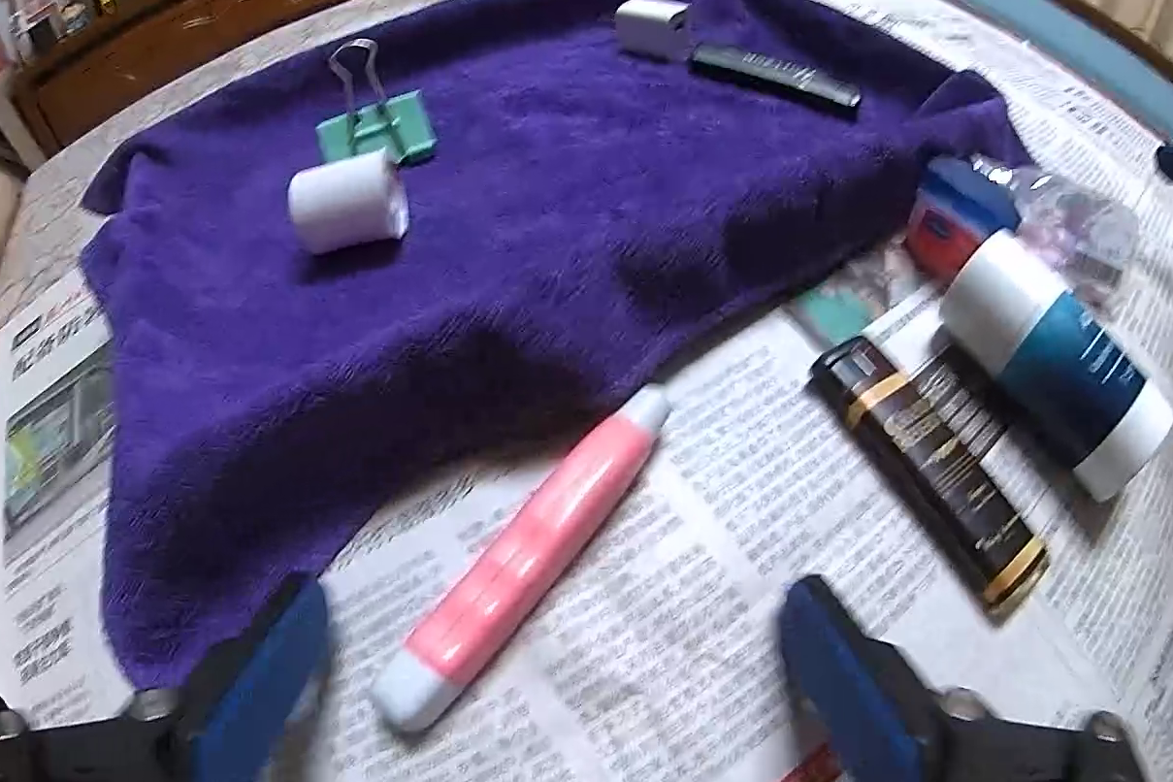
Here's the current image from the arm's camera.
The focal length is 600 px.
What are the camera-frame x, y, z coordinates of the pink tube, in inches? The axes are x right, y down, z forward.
(-0.8, 1.7, 4.0)
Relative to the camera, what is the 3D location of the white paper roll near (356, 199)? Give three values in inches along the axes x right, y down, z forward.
(-2.3, -2.5, 6.3)
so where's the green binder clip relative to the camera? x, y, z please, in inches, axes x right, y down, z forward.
(-2.4, -4.3, 7.9)
